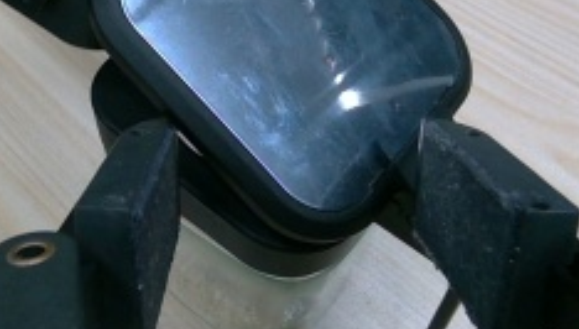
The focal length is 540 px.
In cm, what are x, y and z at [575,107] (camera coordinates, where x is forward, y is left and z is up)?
(26.3, -13.5, 2.7)

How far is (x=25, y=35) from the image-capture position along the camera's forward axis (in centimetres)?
24.1

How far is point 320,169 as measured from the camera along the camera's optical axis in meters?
0.11

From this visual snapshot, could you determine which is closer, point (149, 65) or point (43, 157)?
point (149, 65)

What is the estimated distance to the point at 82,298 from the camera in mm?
63

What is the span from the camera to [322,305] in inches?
7.57

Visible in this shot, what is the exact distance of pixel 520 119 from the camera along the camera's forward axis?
0.25m

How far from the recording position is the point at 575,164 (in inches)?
9.54

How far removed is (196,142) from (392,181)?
3.5 cm

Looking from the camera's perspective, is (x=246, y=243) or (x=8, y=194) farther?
(x=8, y=194)

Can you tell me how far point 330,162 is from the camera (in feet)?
0.36

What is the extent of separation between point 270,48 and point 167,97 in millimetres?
32

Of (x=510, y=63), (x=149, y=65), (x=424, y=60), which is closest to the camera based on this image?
(x=149, y=65)

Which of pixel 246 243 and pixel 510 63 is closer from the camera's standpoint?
pixel 246 243

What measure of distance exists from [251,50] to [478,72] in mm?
187

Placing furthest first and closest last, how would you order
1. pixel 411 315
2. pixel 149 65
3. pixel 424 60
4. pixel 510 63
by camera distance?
1. pixel 510 63
2. pixel 411 315
3. pixel 424 60
4. pixel 149 65

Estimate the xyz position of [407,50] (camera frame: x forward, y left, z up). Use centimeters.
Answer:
(11.5, -2.5, 2.4)

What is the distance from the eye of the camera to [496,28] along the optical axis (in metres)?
0.29

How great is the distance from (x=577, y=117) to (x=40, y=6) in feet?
0.79

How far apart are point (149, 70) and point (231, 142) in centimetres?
2.1

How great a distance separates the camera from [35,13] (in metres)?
0.11

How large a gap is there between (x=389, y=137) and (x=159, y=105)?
41mm

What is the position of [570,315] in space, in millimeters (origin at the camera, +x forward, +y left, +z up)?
(71, -35, -19)
